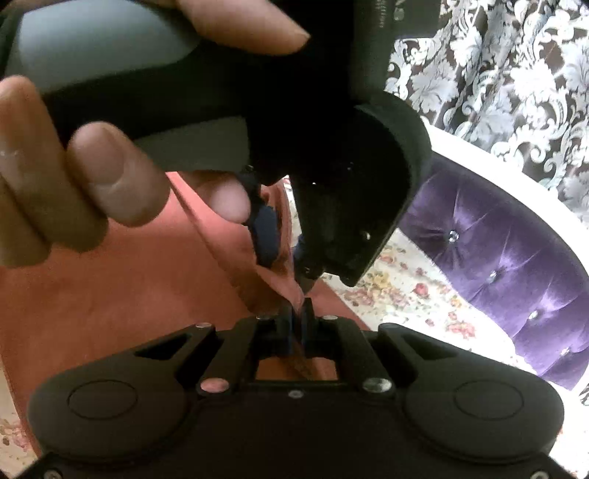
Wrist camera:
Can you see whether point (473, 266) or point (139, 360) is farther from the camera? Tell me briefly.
Point (473, 266), by depth.
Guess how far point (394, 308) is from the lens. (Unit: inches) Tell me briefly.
Looks like 10.1 inches.
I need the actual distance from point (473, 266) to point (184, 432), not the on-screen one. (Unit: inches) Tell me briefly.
approx 15.8 inches
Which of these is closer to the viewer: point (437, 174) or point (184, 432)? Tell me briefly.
Point (184, 432), by the look of it.
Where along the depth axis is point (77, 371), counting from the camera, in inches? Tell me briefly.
About 1.9 inches from the camera.
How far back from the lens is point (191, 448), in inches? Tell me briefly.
About 1.4 inches.
